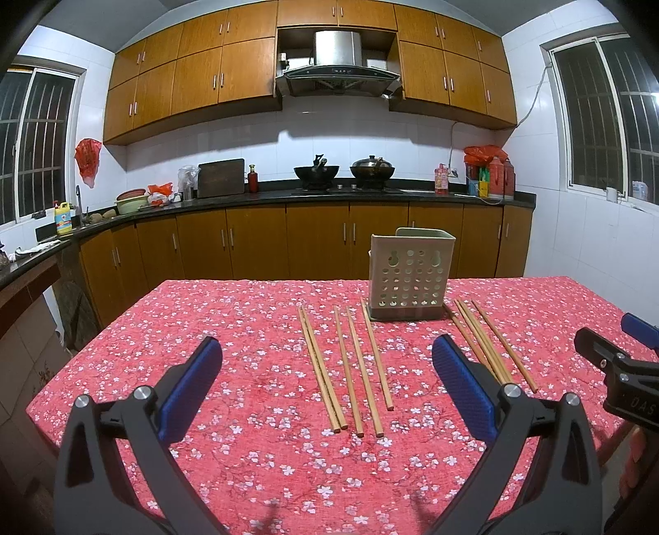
From where this photo was taken, how far away is the surface at (x=129, y=186)?
About 1.84 m.
Does the surface at (x=291, y=258) lie farther from the camera than the surface at (x=418, y=123)? Write 1 for yes and 0 for no.
0
What's the length of the vector from the surface at (x=482, y=296) to the surface at (x=430, y=240)?
About 0.25 m.
From where this photo was taken, how far away is the surface at (x=482, y=296)?
About 0.48 m.
The surface at (x=206, y=243) — depth?
About 1.52 m.
the depth at the surface at (x=447, y=83)?
About 1.40 m.
Estimate the camera's range to the surface at (x=430, y=240).
About 0.36 m.
